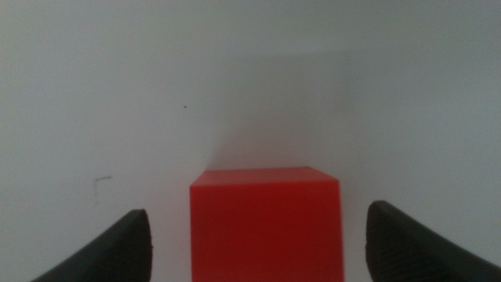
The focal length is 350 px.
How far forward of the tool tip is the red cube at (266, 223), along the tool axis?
2.7cm.
